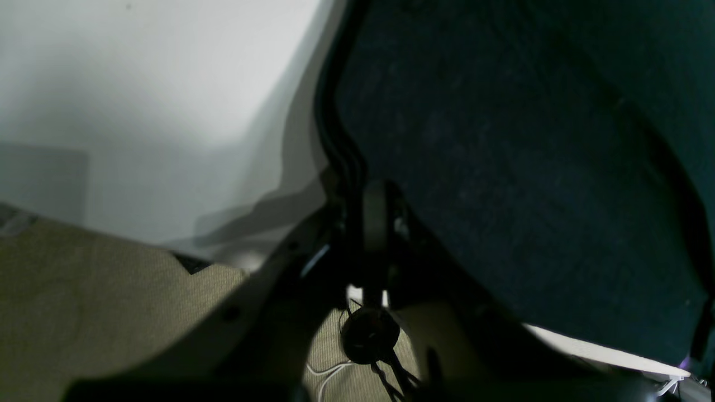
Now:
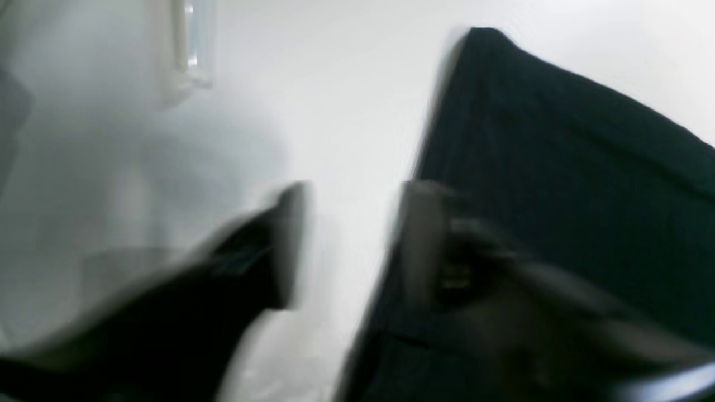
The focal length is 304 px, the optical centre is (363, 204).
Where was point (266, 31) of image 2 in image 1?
out of view
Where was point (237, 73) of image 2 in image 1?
out of view
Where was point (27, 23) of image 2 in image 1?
out of view
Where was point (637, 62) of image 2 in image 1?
out of view
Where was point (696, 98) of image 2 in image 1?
out of view
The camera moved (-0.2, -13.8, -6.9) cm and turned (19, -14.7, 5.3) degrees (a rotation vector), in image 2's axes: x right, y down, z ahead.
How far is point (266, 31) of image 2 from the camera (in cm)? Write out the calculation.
In image 1: out of view, so can't triangulate
Estimated depth ≈ 19.2 cm
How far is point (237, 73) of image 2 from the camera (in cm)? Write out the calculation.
In image 1: out of view, so can't triangulate
Estimated depth ≈ 18.8 cm
